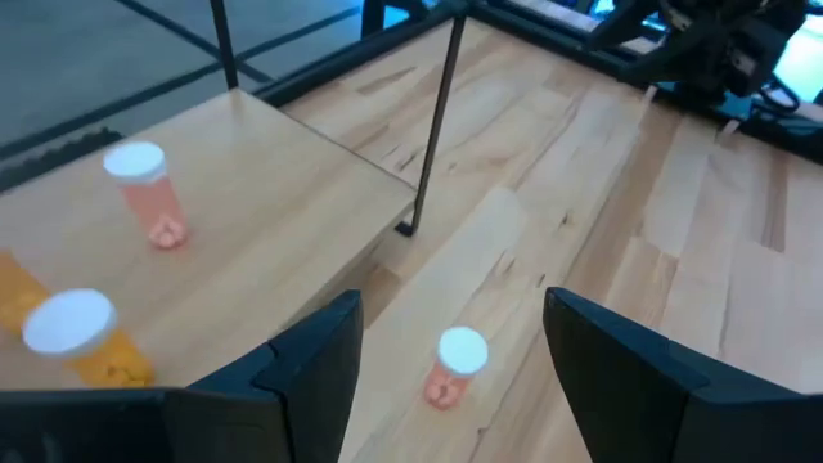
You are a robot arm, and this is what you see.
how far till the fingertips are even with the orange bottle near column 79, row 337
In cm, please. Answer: Close to 2.9 cm.
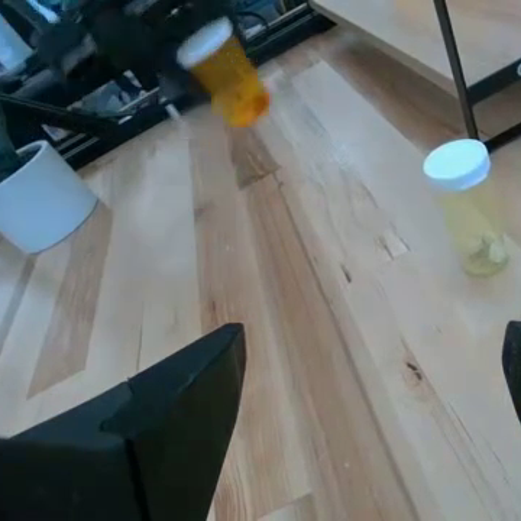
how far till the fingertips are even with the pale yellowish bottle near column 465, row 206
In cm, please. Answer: Close to 9.7 cm.
